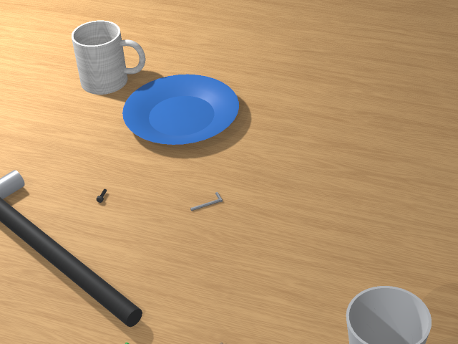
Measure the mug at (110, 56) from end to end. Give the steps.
Real size ≈ 11.4 cm
Endpoints: (103, 21), (117, 90)
Size in pixels = sqrt((117 - 103)^2 + (90 - 21)^2) = 70 px
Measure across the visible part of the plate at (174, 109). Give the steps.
Real size ≈ 17.8 cm
Endpoints: (123, 109), (238, 109)
Size in pixels = 238 - 123 = 115 px
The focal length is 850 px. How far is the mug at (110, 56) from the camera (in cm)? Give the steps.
Distance = focal length * real size / size in pixels = 850 * 11.4 / 70 = 138.4 cm
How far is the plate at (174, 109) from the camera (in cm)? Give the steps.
Distance = focal length * real size / size in pixels = 850 * 17.8 / 115 = 131.6 cm
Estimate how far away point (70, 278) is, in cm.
106.5
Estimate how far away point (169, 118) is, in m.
1.32
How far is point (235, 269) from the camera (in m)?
1.08
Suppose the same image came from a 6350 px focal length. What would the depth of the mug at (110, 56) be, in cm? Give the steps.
Distance = focal length * real size / size in pixels = 6350 * 11.4 / 70 = 1034.1 cm
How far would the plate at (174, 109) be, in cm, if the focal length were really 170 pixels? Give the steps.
Distance = focal length * real size / size in pixels = 170 * 17.8 / 115 = 26.3 cm
